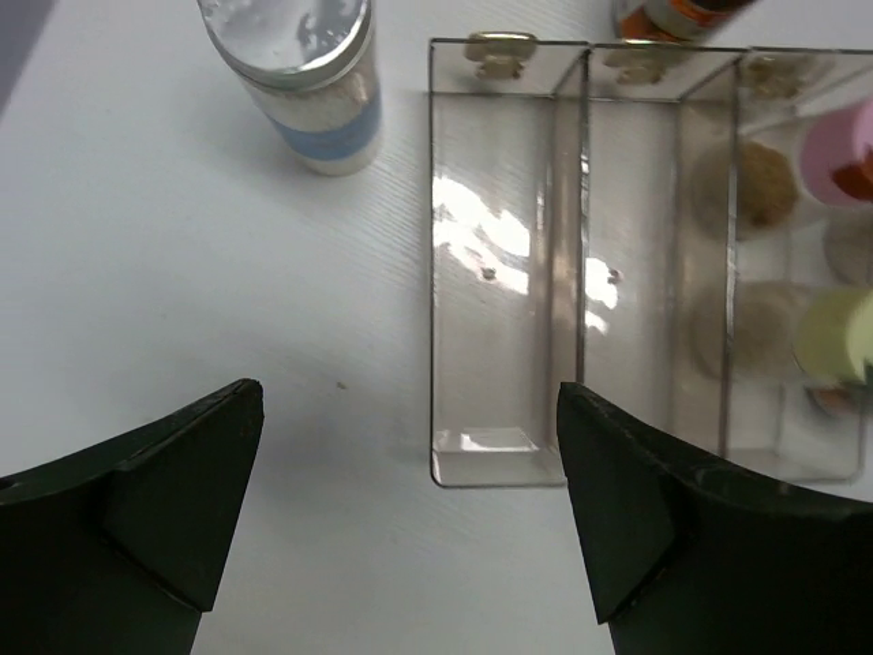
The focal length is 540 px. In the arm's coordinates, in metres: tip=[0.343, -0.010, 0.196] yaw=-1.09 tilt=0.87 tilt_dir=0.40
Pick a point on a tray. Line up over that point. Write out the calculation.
Tray: pixel (574, 262)
Where the gripper would land: (392, 353)
Gap right in the picture ≈ 0.113 m
Gap up in the picture ≈ 0.056 m
Picture right, in the arm's axes = (cos(yaw), sin(yaw)) = (cos(-1.09), sin(-1.09)) = (0.462, -0.887)
Picture up, in the arm's axes = (-sin(yaw), cos(yaw)) = (0.887, 0.462)
Move = gap right · picture right + gap up · picture up = 0.113 · (0.462, -0.887) + 0.056 · (0.887, 0.462) = (0.102, -0.074) m
Target = tip + move = (0.343, -0.010) + (0.102, -0.074) = (0.445, -0.084) m
Length of the move = √(0.102² + (-0.074)²) = 0.126 m
Lined up already (within 0.02 m)? 0.126 ≥ 0.02, so no
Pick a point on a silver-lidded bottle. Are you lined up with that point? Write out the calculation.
Silver-lidded bottle: pixel (302, 55)
Where the gripper would land: (392, 353)
Gap right in the picture ≈ -0.033 m
Gap up in the picture ≈ 0.106 m
Picture right, in the arm's axes = (cos(yaw), sin(yaw)) = (cos(-1.09), sin(-1.09)) = (0.462, -0.887)
Picture up, in the arm's axes = (-sin(yaw), cos(yaw)) = (0.887, 0.462)
Move = gap right · picture right + gap up · picture up = -0.033 · (0.462, -0.887) + 0.106 · (0.887, 0.462) = (0.079, 0.078) m
Target = tip + move = (0.343, -0.010) + (0.079, 0.078) = (0.422, 0.068) m
Length of the move = √(0.079² + 0.078²) = 0.111 m
Lined up (within 0.02 m)? 0.111 ≥ 0.02, so no
